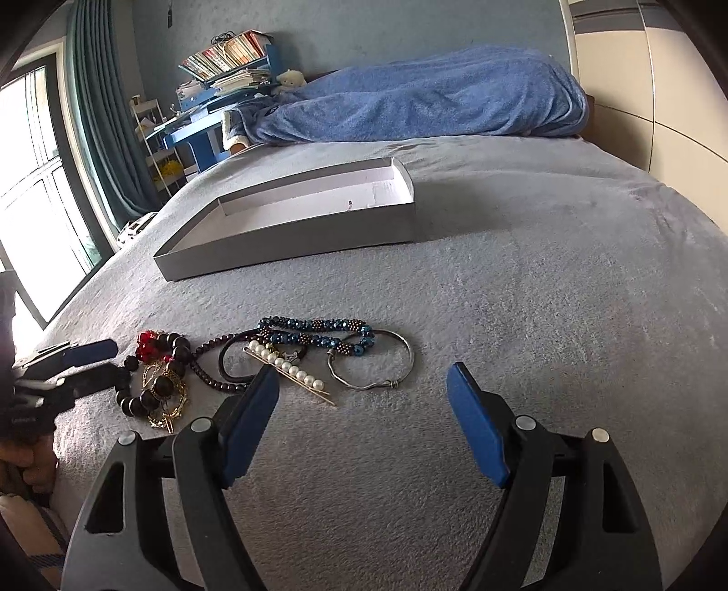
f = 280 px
The estimated depth of the surface at <492, 82> from the camera is 655 millimeters.
Looking at the surface at <381, 275> and the surface at <561, 105>, the one further back is the surface at <561, 105>.
The surface at <146, 400> has a depth from the camera of 135 millimeters.
The surface at <148, 402> lies at a distance from the surface at <381, 275> of about 194 millimeters.
The image puts the surface at <202, 123> at a depth of 1199 millimeters.
The 3D distance between the surface at <264, 479> and the surface at <561, 105> comes to 1067 millimeters.
